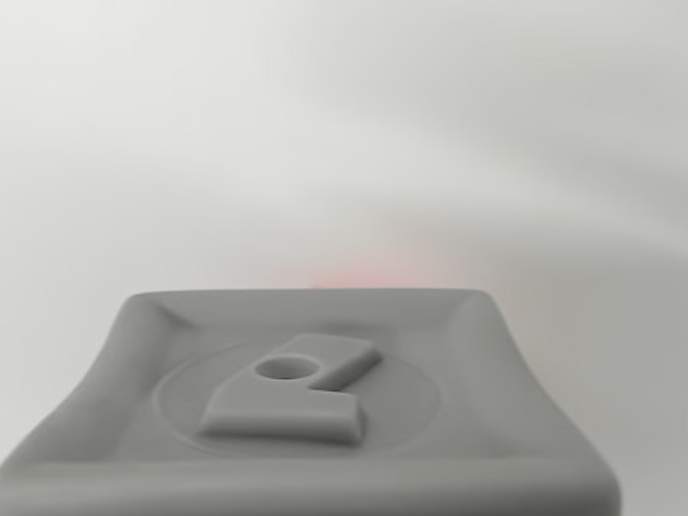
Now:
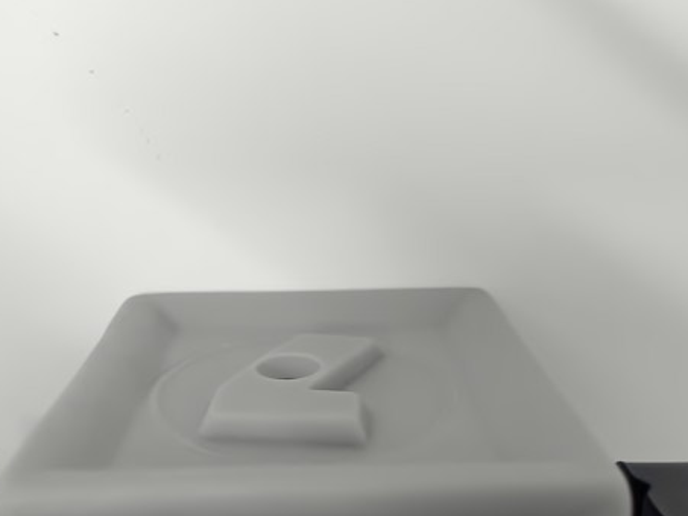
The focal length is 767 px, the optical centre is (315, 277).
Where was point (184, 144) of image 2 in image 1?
out of view
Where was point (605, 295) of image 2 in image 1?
out of view
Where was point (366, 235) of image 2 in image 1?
out of view
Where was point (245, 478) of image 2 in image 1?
moved
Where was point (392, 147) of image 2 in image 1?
out of view
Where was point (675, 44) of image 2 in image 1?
out of view
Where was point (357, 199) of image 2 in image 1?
out of view
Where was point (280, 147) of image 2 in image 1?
out of view
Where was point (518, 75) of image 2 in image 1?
out of view
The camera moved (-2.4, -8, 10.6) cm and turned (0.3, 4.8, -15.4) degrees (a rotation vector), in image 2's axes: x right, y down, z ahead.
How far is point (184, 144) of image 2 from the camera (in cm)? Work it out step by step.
Match in image 1: out of view, so can't triangulate
Depth by eye ≈ 11.0 cm
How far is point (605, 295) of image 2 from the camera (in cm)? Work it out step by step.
Match in image 1: out of view, so can't triangulate
Depth by eye ≈ 11.7 cm
